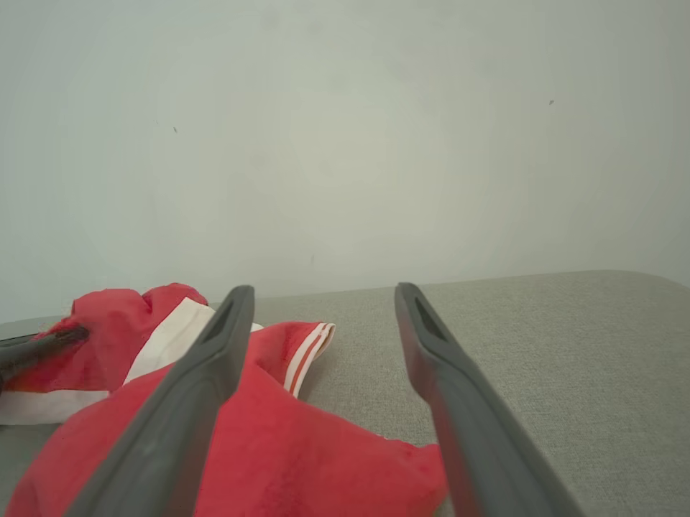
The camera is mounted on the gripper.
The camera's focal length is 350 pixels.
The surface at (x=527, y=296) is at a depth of 0.41 m.
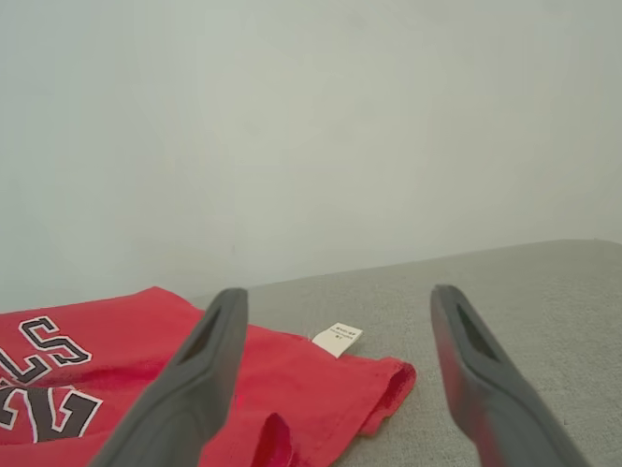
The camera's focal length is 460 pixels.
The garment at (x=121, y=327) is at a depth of 0.39 m.
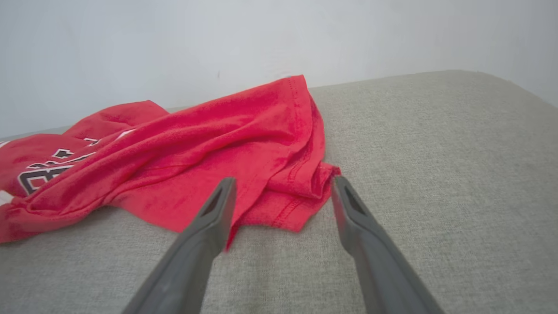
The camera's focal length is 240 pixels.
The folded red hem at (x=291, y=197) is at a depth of 0.17 m.
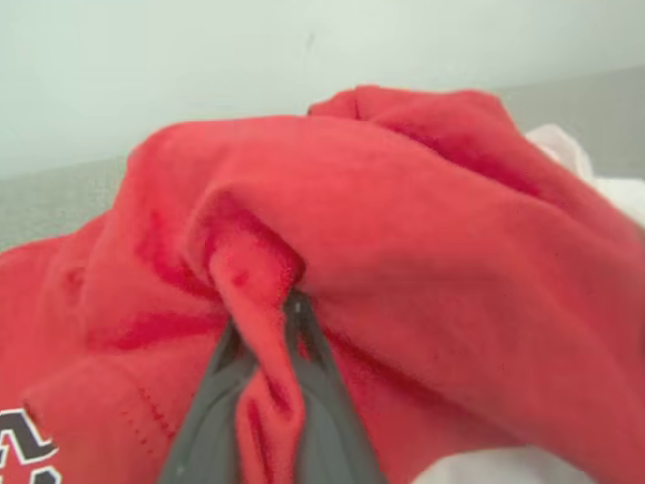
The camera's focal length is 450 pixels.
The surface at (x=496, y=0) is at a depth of 0.48 m.
